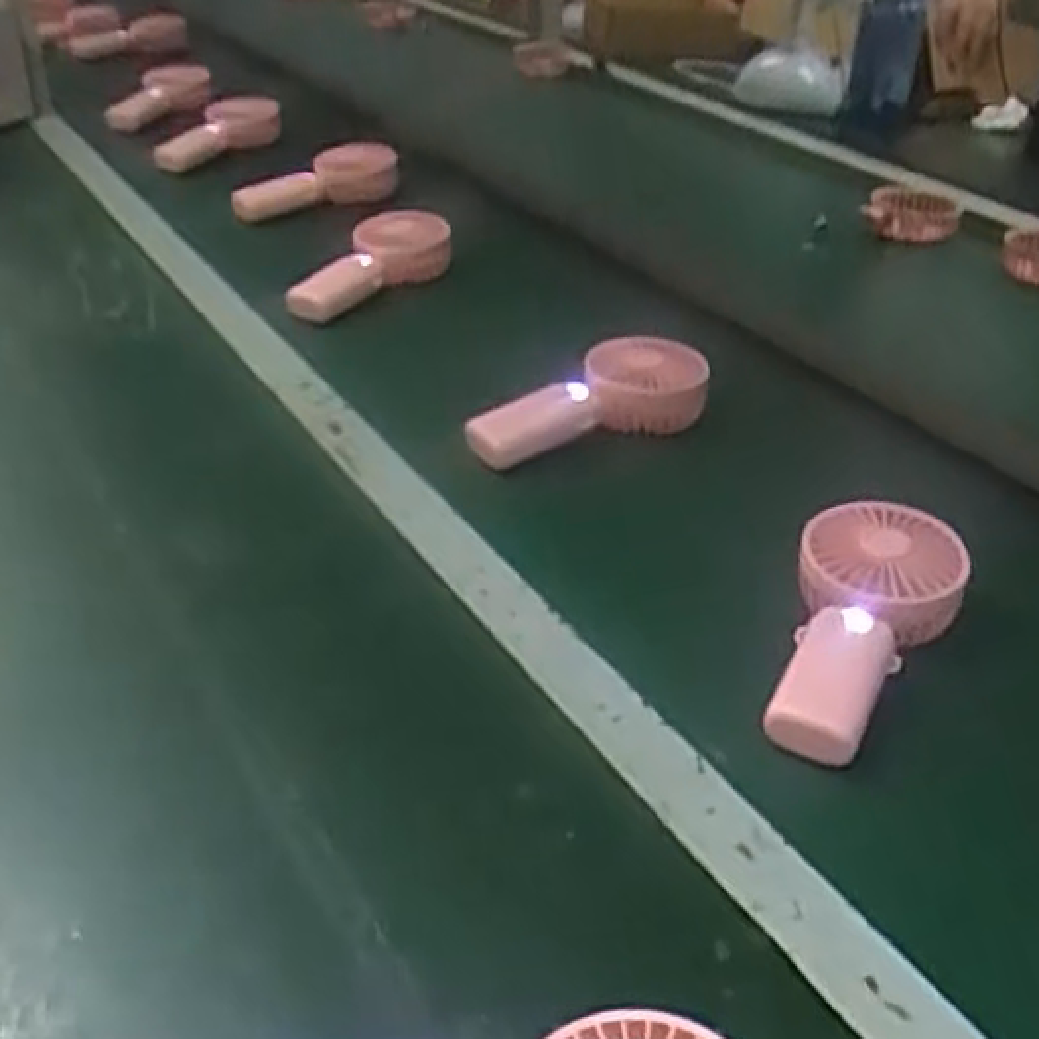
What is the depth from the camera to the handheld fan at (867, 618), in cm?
65.7
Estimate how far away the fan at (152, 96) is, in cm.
161.5
